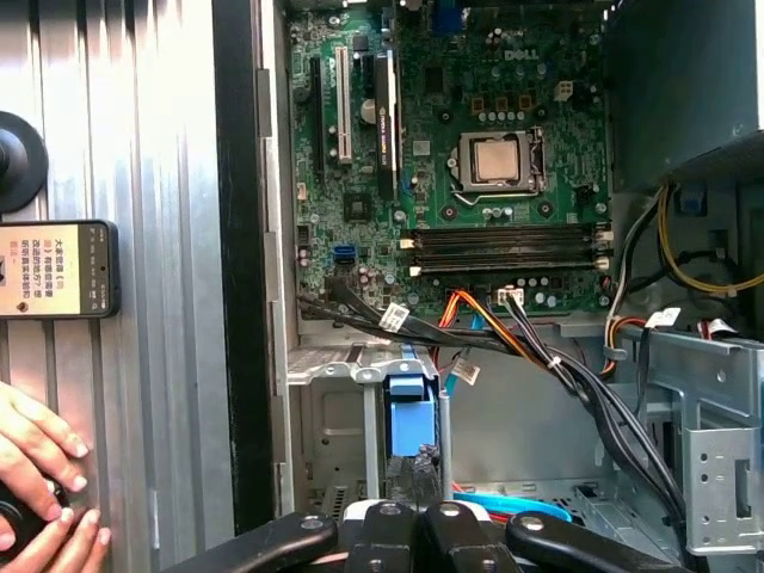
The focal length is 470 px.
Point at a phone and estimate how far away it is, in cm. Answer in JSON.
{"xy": [54, 267], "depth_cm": 37.8}
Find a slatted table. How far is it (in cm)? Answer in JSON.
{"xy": [130, 240], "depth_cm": 38.8}
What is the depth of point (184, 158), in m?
0.39
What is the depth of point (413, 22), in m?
0.37
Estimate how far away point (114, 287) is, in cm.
37.9
